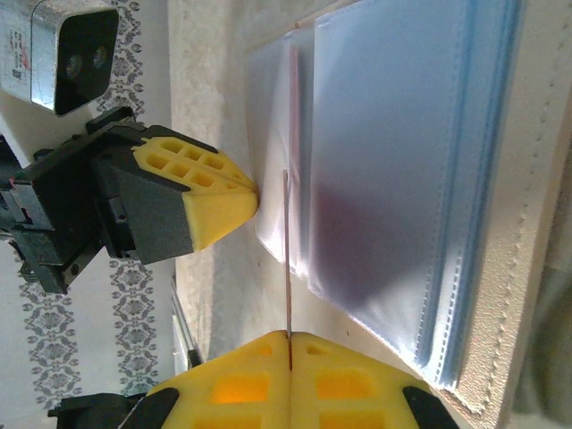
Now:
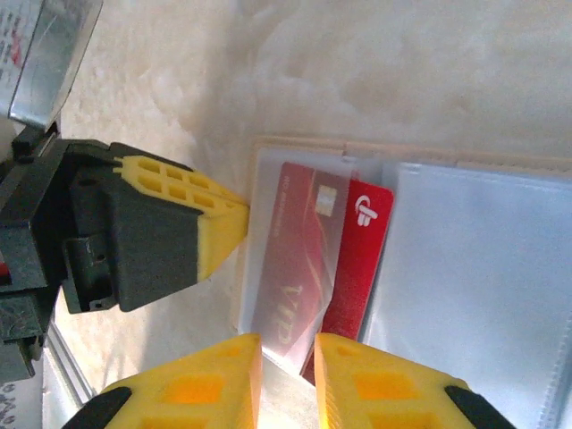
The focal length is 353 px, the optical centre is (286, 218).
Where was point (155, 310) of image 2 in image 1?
[215, 252]
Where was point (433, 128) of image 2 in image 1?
out of view
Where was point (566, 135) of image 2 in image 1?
out of view
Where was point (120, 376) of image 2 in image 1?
[204, 320]
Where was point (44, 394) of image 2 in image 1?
[174, 354]
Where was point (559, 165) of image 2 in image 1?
out of view
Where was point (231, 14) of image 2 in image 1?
out of view
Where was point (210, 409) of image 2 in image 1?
on the gripper
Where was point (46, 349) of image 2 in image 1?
[174, 316]
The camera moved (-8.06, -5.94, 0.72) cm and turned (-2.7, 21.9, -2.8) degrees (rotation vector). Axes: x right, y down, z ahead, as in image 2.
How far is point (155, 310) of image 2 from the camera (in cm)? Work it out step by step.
Match in image 1: (215, 252)
Lens distortion: small
Without the rotation = (215, 252) rotated by (2.7, -21.9, 2.8) degrees = (53, 232)
Parallax in x = 53 − 155 = -102 px
Pixels from centre = 53 − 286 = -233 px
Depth = (focal length × move right − pixels from centre × move ahead) / parallax = (353 × (-8.06) − (-233) × 0.72) / (-102) = (-2845.18 − (-167.76)) / (-102) = -2677.42 / (-102) = 26.2 cm
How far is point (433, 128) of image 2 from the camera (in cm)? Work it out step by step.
Match in image 1: out of view, so can't triangulate
Estimated depth ≈ 11.8 cm
